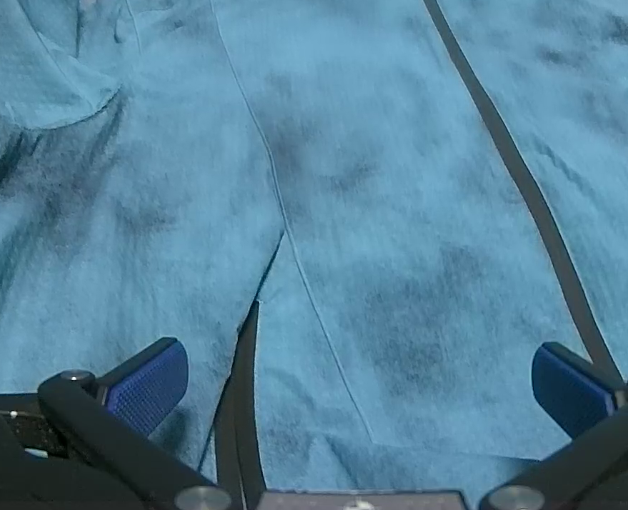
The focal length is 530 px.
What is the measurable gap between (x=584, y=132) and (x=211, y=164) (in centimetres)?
24.4

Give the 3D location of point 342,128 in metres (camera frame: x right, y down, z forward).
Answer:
(0.017, -0.076, 0.317)

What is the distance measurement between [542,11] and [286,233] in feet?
1.09

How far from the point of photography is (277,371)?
0.23 m

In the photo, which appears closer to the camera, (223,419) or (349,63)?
(223,419)

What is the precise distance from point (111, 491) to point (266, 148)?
0.25 meters

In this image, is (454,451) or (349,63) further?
(349,63)

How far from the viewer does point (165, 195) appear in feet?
0.85

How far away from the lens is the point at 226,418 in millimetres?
211

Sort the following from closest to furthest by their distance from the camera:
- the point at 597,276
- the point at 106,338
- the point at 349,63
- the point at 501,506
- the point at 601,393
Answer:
the point at 501,506 → the point at 601,393 → the point at 106,338 → the point at 597,276 → the point at 349,63

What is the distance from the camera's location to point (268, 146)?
0.980ft

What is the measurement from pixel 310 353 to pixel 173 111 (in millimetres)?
170

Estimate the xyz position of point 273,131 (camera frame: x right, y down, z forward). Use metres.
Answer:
(-0.024, -0.072, 0.308)

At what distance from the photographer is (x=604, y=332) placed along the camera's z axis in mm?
238

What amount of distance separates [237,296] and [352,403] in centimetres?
6.9

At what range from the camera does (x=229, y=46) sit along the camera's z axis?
358 millimetres

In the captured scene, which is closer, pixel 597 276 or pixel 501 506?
pixel 501 506

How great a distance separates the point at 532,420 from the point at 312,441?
9.6 centimetres

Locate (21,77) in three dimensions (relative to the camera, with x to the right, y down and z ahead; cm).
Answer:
(-16.3, -9.3, 25.0)

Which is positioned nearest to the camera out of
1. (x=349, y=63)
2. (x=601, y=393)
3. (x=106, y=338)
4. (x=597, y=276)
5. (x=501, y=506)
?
(x=501, y=506)

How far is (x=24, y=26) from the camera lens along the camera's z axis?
252mm

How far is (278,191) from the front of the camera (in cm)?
27.9

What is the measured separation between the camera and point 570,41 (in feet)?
1.26
